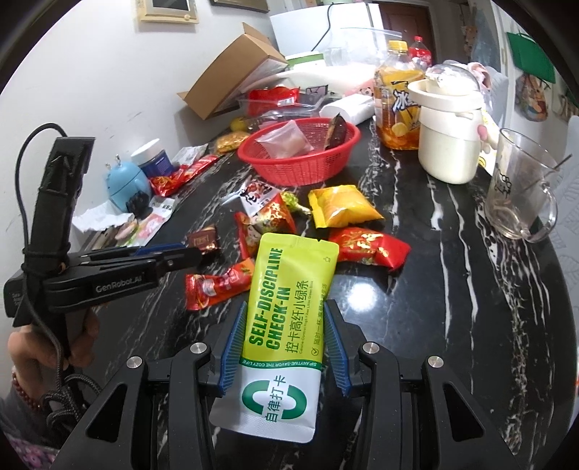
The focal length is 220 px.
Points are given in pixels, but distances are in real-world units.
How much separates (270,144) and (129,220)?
0.28 meters

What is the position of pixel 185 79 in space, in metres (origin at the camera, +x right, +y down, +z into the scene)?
(-0.291, -0.487, 0.464)

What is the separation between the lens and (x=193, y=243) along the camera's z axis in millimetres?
255

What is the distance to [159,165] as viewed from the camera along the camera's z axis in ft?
1.33

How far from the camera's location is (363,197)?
0.22m

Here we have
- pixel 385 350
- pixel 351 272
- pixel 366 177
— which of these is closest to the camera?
pixel 385 350

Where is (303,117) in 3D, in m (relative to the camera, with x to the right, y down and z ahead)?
(0.043, -0.300, 0.452)

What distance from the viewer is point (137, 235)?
322mm

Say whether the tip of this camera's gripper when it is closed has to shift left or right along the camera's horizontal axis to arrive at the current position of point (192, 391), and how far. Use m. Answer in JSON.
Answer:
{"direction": "left", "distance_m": 0.030}

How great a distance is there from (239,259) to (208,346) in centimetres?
16.3

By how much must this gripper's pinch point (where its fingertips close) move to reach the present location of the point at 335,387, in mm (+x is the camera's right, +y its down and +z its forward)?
(35, 63, 4)

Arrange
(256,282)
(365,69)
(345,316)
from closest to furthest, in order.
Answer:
(256,282), (345,316), (365,69)

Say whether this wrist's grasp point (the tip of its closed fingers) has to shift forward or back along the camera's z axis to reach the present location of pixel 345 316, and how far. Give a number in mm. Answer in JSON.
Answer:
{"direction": "forward", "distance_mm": 40}

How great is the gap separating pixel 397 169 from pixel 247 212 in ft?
0.76

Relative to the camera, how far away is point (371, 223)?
0.23 m

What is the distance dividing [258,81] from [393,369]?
2.011 ft

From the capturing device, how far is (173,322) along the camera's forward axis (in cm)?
19.9

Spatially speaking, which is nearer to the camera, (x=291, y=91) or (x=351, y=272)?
(x=351, y=272)

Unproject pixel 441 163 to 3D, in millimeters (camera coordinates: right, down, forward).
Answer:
(209, -112, 228)

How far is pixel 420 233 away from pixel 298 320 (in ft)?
0.56

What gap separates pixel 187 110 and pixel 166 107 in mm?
79

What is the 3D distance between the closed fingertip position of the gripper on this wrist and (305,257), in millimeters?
33

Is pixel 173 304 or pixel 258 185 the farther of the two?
pixel 258 185

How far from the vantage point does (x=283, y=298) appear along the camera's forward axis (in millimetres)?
123

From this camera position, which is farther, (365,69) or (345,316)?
(365,69)

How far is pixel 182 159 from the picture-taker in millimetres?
444

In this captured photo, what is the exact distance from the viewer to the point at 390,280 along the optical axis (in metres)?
0.18
